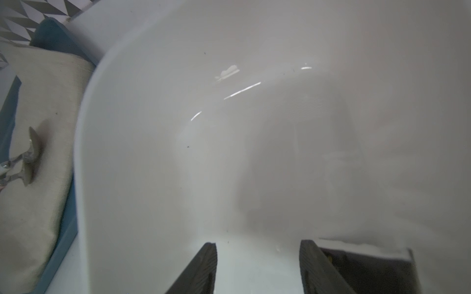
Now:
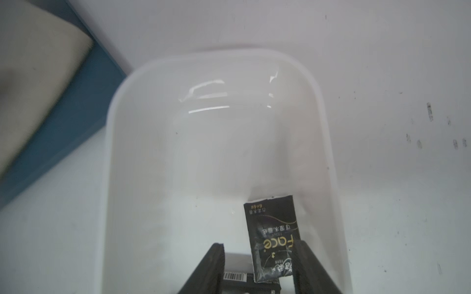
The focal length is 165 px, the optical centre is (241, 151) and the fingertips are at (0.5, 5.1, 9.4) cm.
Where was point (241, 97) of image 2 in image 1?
[261, 68]
